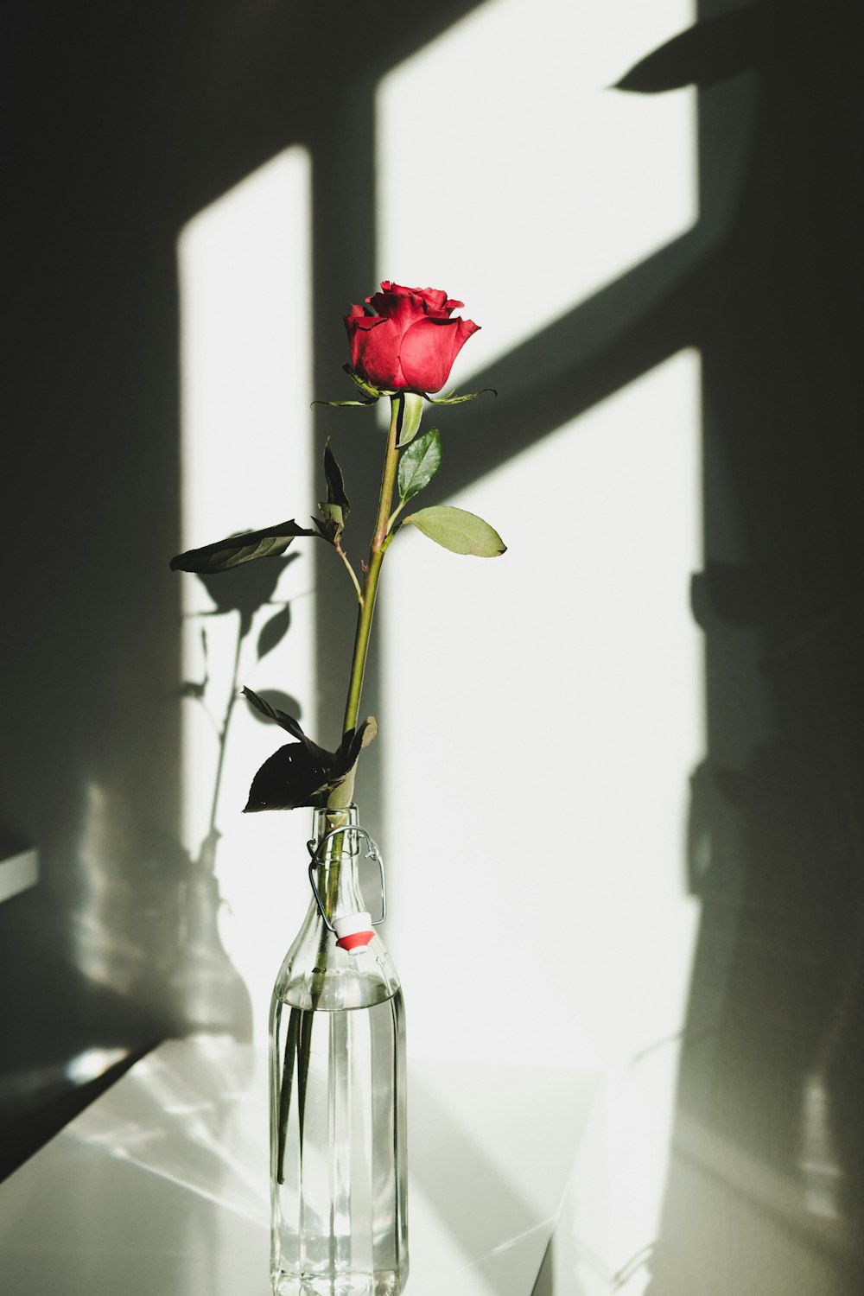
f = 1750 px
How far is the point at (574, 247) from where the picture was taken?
114.8 cm
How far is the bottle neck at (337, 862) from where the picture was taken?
92.6 cm
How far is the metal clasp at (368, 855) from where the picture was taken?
95.7 cm
